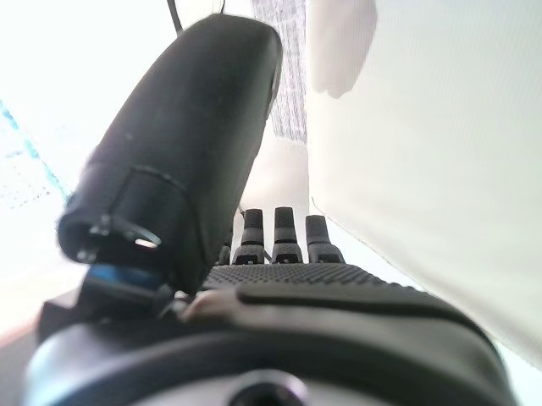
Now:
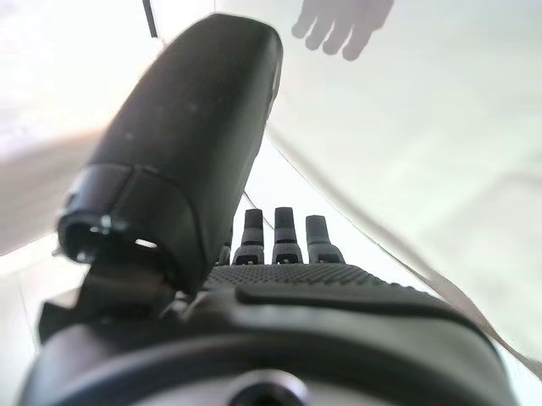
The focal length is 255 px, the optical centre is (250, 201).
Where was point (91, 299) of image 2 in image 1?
on the gripper
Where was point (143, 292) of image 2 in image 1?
on the gripper
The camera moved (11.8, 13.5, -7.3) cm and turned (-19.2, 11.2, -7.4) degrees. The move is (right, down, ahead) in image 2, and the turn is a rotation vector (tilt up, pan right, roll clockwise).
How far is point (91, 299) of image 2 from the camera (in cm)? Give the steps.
In image 1: it moves with the camera, so can't triangulate
Depth by eye ≈ 5.2 cm
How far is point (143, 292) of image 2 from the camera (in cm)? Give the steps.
In image 1: it moves with the camera, so can't triangulate
Depth by eye ≈ 5.2 cm
